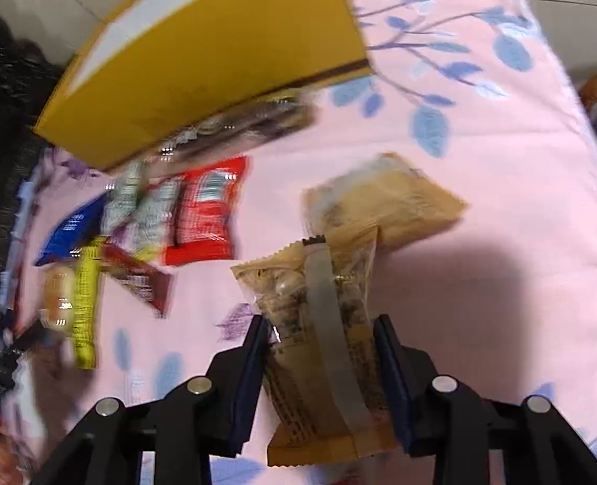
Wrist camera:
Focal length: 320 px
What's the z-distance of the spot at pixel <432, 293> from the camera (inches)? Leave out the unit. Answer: 6.4
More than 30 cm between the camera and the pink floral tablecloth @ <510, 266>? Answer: No.
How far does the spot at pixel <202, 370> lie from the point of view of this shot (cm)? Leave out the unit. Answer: 20.7
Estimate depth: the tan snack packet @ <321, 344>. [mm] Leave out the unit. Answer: 105
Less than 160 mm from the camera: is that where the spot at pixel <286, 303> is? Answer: Yes.
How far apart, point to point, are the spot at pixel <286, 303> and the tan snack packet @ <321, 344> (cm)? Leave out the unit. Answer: 1.9
